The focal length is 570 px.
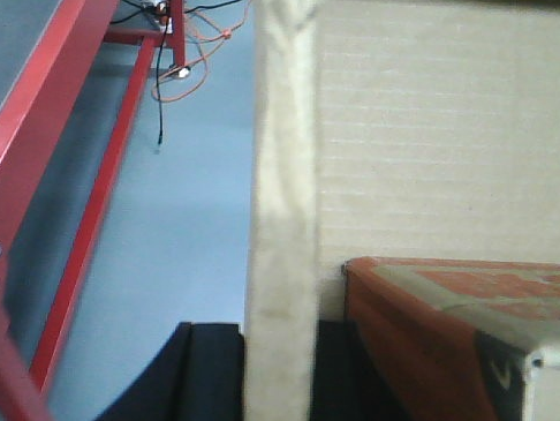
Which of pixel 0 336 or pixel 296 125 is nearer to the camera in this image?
pixel 296 125

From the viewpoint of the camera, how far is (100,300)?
3.571 ft

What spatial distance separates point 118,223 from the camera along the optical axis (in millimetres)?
1135

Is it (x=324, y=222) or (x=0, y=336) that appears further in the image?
(x=0, y=336)

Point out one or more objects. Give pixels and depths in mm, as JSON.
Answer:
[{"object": "orange-sided box", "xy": [453, 336], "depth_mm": 157}]

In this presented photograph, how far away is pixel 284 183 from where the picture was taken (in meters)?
0.078

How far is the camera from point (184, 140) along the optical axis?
120.8 centimetres

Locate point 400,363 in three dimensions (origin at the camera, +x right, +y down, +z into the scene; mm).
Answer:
(40, 52, 195)

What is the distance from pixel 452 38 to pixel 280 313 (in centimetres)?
22.7

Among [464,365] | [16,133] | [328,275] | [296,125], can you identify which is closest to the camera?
[296,125]

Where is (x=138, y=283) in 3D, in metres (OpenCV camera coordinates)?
(-0.273, 0.141, 1.095)

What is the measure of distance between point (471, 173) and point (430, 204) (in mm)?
25

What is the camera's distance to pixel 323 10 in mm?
271

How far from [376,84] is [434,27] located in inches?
1.54

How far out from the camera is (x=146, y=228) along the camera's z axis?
1.132 meters

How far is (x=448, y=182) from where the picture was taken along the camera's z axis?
0.270 m

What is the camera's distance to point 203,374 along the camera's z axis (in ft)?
0.309

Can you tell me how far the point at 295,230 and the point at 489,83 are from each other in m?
0.225
